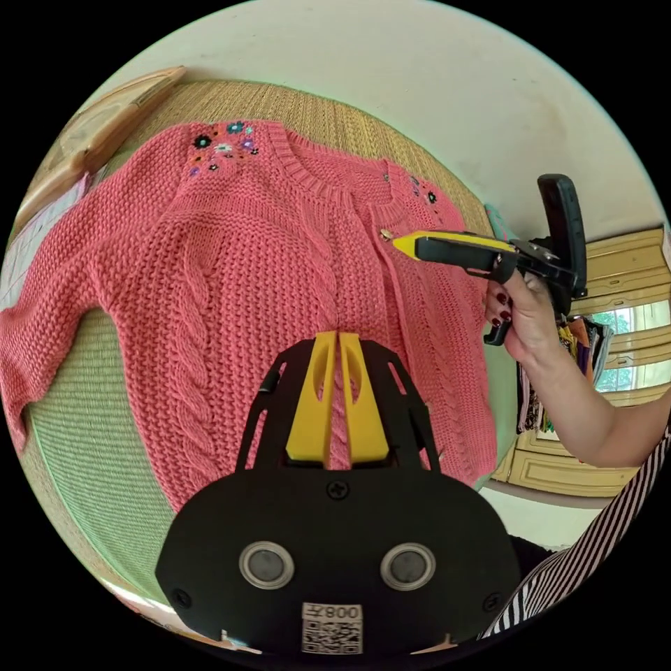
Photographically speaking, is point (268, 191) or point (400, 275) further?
point (400, 275)

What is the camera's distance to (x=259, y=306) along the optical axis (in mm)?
122

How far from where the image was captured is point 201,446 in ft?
0.314

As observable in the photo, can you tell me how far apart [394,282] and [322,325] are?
0.273ft

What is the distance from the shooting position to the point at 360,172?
0.180 meters

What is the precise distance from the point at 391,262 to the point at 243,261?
0.129 meters

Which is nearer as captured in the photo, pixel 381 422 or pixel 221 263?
pixel 381 422

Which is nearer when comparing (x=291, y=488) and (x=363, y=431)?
(x=291, y=488)

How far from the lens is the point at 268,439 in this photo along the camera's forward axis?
64 millimetres

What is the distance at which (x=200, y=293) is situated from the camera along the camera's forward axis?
10.4cm

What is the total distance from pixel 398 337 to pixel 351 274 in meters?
0.071

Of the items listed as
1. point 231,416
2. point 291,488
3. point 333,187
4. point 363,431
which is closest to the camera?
point 291,488

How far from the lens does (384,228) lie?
0.181 m

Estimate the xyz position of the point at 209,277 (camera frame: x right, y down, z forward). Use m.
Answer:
(-0.083, -0.042, 0.108)

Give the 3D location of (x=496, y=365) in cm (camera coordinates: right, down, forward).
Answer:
(35.9, 5.3, 35.8)

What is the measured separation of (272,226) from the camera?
0.128m

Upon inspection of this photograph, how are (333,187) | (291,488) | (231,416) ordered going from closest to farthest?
(291,488), (231,416), (333,187)

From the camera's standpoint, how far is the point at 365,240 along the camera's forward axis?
0.164 meters

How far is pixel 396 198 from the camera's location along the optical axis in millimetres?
203

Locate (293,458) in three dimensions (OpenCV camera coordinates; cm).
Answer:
(-1.5, 4.1, 6.1)

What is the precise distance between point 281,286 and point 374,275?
0.079 meters

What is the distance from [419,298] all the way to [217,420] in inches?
7.98

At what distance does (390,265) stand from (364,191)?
0.097 m
